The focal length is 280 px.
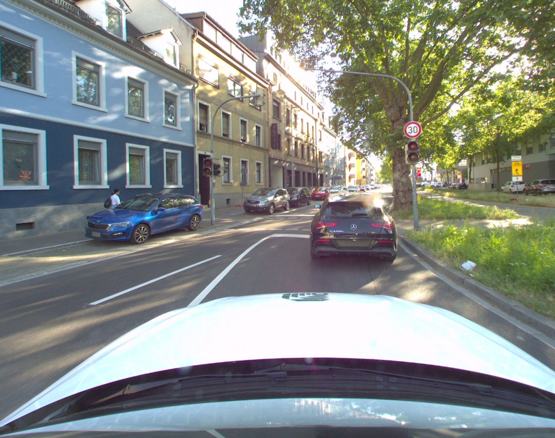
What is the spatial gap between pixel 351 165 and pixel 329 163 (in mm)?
23089

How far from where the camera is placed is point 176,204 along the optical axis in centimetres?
1104

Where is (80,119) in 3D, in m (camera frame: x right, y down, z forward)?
(-7.89, -4.00, 11.80)

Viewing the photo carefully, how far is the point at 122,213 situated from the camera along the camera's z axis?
9422 millimetres

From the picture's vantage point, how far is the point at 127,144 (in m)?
13.8

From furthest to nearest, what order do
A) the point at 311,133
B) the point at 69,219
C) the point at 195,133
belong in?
the point at 311,133 > the point at 195,133 > the point at 69,219

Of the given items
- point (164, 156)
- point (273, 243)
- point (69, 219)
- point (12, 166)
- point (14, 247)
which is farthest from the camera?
point (164, 156)

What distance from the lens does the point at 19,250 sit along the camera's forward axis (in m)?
8.43

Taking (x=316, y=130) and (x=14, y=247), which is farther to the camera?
(x=316, y=130)

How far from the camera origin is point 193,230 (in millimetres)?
11948

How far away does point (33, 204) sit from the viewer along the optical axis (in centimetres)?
1074

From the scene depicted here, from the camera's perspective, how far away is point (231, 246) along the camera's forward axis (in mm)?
8234

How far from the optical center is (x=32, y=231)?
10.7 m

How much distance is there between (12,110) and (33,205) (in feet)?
10.5

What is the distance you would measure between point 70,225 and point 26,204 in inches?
62.0

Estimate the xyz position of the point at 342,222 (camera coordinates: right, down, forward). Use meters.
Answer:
(1.23, 0.06, 5.22)

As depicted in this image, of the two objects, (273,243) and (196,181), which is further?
(196,181)

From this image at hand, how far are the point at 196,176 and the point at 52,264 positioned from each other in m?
11.5

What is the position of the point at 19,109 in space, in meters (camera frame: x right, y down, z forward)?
(-8.71, -3.72, 10.09)

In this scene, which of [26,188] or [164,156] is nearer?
[26,188]

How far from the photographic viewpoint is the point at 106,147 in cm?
1285

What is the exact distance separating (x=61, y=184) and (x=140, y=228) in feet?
14.8

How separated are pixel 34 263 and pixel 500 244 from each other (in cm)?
1006
